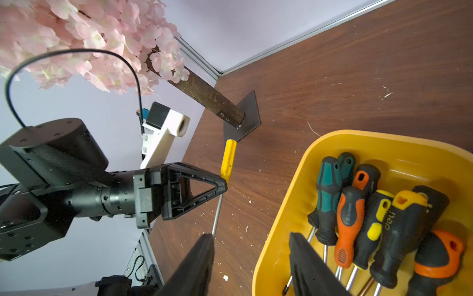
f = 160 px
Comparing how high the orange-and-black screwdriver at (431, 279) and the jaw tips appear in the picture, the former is lower.
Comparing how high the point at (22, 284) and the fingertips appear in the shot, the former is lower.
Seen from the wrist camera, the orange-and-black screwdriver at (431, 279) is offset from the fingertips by 16 cm right.
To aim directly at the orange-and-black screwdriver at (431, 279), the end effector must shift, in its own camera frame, down.
